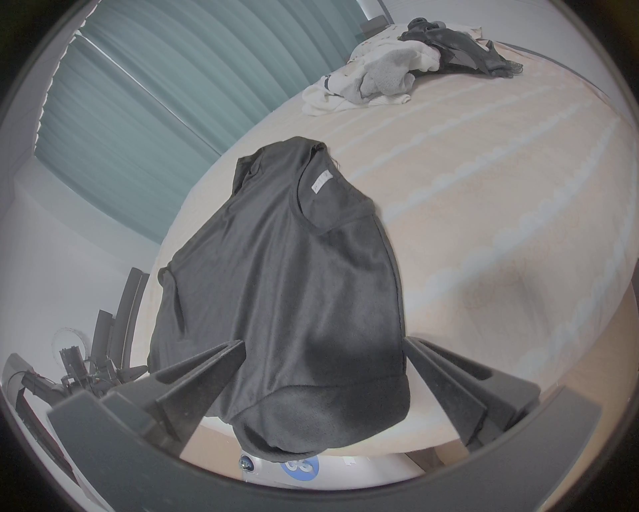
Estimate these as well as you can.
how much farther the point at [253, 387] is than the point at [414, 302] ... 0.026 m.
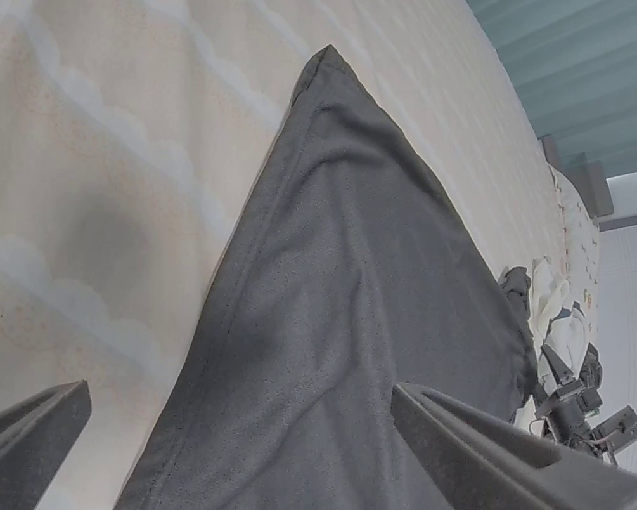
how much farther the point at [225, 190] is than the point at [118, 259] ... 0.041 m.
